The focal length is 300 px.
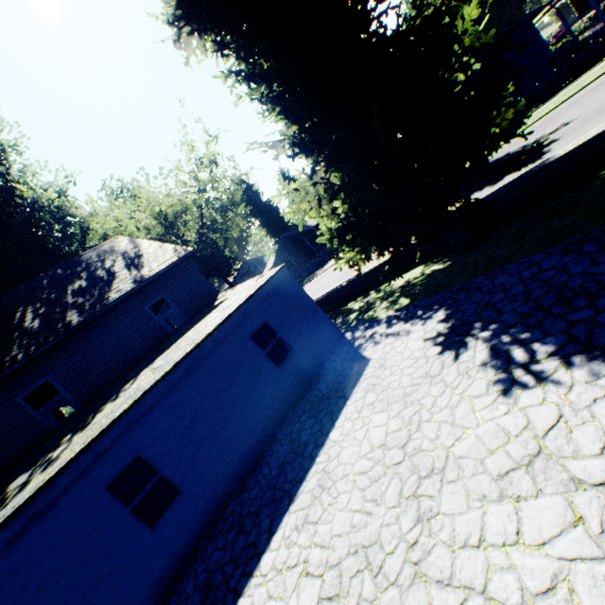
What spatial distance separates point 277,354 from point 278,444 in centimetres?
304

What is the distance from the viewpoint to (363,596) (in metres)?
3.58

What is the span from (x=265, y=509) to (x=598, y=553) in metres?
5.46

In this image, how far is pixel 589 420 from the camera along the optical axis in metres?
3.34

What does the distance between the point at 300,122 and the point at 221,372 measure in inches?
303

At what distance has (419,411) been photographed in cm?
534

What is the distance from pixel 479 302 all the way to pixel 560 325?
82.5 inches

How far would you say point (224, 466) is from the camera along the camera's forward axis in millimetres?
8016

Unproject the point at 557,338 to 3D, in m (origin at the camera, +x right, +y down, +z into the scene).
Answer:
(3.78, 0.54, 4.48)

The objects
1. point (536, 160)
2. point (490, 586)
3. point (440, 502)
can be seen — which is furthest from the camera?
point (536, 160)

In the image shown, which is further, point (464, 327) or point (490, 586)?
point (464, 327)

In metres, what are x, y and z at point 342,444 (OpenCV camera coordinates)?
(0.82, 2.89, 6.15)

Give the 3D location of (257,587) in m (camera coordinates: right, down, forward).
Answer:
(-0.71, 4.53, 4.80)

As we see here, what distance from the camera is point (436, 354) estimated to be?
6.33 meters

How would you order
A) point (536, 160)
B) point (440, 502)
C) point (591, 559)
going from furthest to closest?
point (536, 160) > point (440, 502) > point (591, 559)

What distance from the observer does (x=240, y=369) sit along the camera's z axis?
916cm

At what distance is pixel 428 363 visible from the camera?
6258 mm

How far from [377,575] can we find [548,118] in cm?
2060

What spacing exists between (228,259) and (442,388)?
174 feet

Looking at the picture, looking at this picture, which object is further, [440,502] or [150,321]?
[150,321]

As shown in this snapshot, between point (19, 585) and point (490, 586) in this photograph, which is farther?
point (19, 585)

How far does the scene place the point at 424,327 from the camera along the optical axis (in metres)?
7.53

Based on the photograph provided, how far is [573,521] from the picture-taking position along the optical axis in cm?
279
